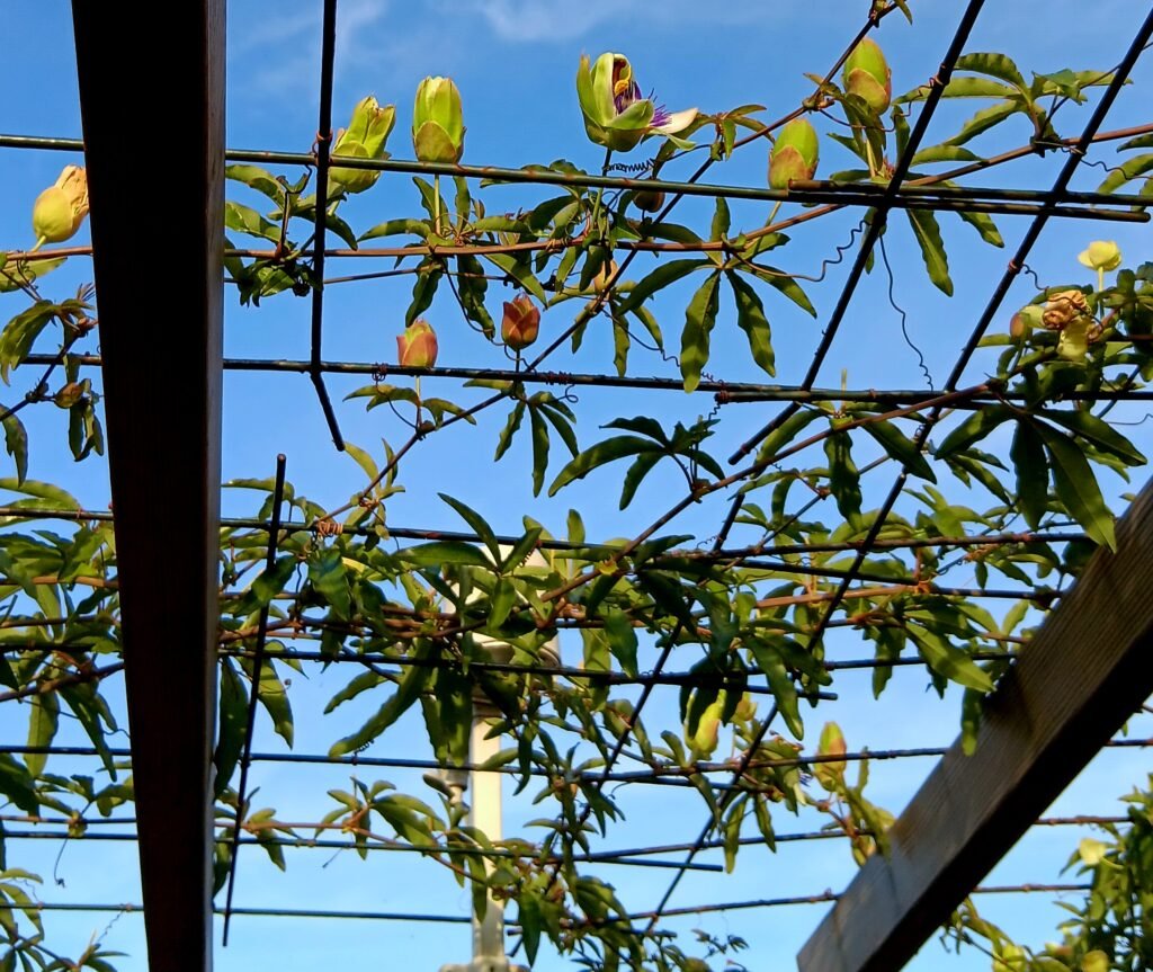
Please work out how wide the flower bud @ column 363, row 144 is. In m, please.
That'd be about 0.03 m.
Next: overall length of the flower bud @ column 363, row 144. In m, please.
Looks like 0.05 m.
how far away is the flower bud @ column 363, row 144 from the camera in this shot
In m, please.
Estimated at 1.12 m.
